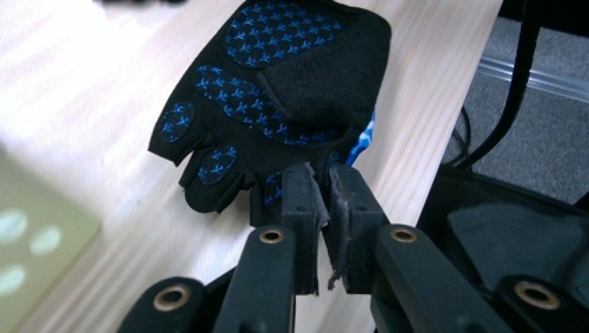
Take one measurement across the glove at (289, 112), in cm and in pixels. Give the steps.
Real span: about 6.7 cm
Opposite edges: (181, 78), (359, 135)
Span in the image = sqrt((359 - 181)^2 + (135 - 78)^2) = 187 px
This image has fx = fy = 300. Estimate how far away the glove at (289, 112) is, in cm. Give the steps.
Distance from the camera = focal length * real span / span in the image = 300 * 6.7 / 187 = 10.7 cm
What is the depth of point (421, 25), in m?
0.189
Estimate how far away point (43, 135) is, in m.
0.157
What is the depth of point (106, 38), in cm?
19.7
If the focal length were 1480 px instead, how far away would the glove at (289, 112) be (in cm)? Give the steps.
Distance from the camera = focal length * real span / span in the image = 1480 * 6.7 / 187 = 53.0 cm
